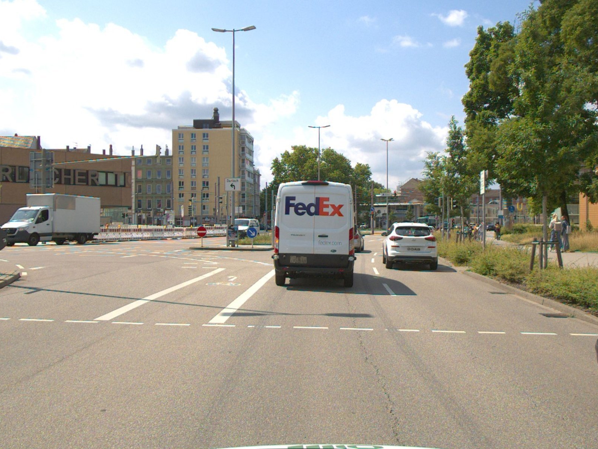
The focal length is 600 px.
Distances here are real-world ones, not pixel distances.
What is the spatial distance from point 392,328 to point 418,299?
4160 mm

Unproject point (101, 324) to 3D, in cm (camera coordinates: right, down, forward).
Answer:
(-294, 142, 905)

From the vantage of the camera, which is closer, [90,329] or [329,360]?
[329,360]

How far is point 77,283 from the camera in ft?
48.5

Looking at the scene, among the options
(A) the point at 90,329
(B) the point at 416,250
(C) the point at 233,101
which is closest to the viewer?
(A) the point at 90,329

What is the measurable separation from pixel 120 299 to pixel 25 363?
18.3 ft

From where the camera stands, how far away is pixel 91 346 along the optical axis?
7546 millimetres

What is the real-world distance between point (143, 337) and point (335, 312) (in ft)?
12.3

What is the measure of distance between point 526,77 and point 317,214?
6.03 metres

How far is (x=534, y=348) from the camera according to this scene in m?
7.84

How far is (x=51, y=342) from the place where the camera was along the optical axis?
7.77 metres

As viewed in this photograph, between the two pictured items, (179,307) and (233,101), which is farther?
(233,101)

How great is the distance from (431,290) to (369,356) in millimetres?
7922

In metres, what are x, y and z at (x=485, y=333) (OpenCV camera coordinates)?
(2.77, 1.54, 8.96)

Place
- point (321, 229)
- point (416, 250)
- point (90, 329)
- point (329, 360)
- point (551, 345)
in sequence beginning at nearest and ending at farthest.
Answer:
point (329, 360)
point (551, 345)
point (90, 329)
point (321, 229)
point (416, 250)

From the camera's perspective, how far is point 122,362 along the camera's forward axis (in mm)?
6719

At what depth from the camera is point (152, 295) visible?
42.4ft

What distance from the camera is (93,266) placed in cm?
1999

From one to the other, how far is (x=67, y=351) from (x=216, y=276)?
10.4 meters

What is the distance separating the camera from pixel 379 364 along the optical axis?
269 inches

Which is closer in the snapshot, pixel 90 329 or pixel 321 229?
pixel 90 329

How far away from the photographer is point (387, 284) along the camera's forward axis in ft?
52.9

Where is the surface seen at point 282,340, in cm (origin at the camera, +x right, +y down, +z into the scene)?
(-22, 148, 808)
